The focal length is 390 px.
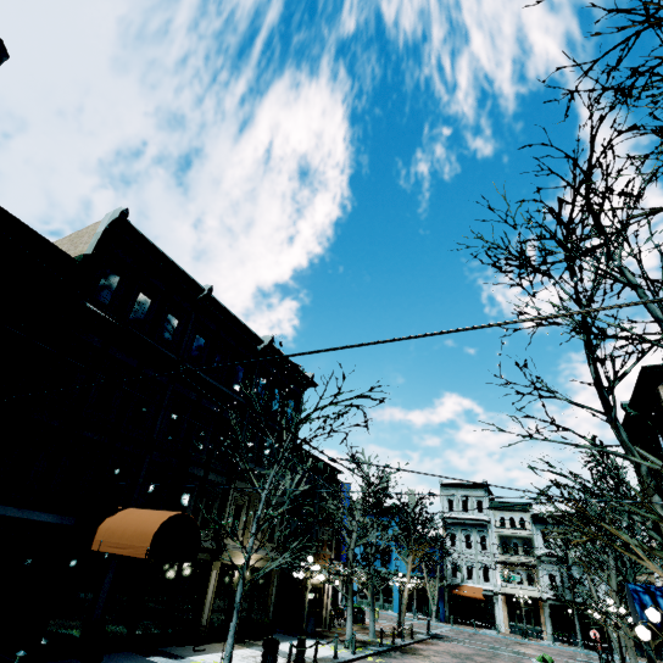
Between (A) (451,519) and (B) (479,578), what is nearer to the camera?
(B) (479,578)

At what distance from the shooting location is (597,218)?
12.3 meters

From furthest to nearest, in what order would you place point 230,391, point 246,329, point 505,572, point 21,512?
point 505,572 → point 246,329 → point 230,391 → point 21,512

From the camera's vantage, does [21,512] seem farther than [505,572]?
No

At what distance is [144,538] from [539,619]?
43.9 metres

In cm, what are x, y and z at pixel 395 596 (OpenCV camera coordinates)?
(700, 3008, 4360)

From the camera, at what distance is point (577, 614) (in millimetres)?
34873

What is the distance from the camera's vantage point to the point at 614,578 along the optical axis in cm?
2094

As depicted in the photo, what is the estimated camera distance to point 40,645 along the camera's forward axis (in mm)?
10414

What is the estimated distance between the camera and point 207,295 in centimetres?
1843

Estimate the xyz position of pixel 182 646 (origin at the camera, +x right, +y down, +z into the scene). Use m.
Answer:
(-5.89, 12.34, 14.47)

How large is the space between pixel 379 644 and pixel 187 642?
36.7 feet

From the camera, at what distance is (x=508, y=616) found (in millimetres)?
39199

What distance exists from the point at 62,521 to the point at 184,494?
5323 mm

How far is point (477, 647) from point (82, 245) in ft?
112

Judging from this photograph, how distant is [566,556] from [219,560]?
3486 centimetres

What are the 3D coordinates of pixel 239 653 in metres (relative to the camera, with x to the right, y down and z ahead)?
(-3.70, 12.76, 14.75)

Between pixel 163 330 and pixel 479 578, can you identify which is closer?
pixel 163 330

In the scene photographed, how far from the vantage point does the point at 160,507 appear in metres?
14.9

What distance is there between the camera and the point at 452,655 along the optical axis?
74.2 ft

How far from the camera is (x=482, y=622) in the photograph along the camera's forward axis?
3969 cm

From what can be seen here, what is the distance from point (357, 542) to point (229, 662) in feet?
34.2

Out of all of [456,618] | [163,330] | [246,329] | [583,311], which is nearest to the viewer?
[583,311]
